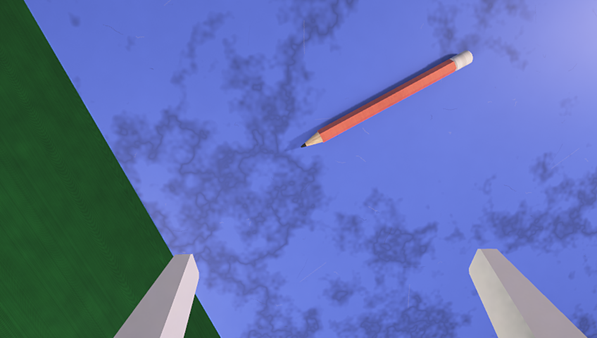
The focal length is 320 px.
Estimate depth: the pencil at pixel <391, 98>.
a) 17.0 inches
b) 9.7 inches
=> b
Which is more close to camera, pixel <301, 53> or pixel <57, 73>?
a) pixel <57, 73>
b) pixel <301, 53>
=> b
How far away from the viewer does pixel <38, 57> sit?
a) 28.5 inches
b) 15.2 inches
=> a
